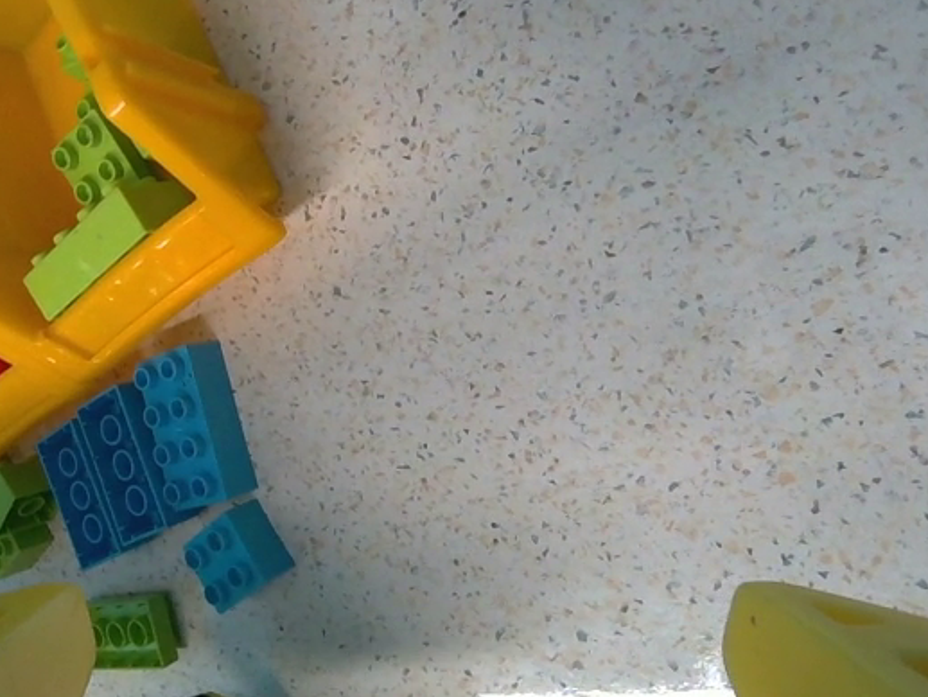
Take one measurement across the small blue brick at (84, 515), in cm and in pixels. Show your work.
Real size ≈ 6.1 cm
Edges: (56, 432), (100, 561)
Size in the image = √((100 - 56)² + (561 - 432)²) = 136 px
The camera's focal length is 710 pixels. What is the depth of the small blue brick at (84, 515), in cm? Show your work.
Depth = focal length · real size / size in the image = 710 · 6.1 / 136 = 31.8 cm
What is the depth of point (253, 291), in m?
0.281
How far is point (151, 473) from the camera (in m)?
0.288
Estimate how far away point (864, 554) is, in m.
0.184
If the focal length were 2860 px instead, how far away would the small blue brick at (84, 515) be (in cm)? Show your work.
Depth = focal length · real size / size in the image = 2860 · 6.1 / 136 = 128.3 cm
